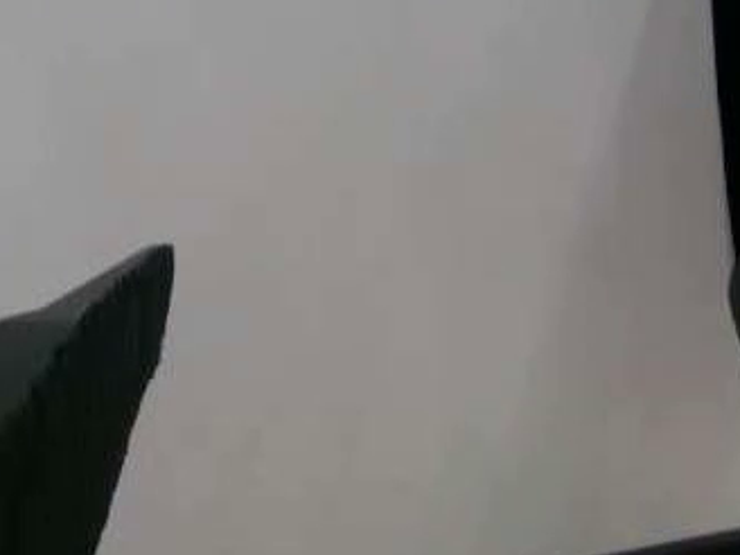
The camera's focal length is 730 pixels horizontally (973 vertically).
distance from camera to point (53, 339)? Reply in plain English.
0.095 meters or so.
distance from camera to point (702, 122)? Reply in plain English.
0.509 meters or so.
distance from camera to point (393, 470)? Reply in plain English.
0.605 meters or so.
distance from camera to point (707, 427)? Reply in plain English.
0.568 meters or so.
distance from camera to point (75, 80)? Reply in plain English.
0.544 meters or so.
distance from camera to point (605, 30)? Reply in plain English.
0.499 meters or so.
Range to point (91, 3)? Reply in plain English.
That's 0.529 meters.
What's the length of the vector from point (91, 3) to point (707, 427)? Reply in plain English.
That's roughly 0.526 meters.
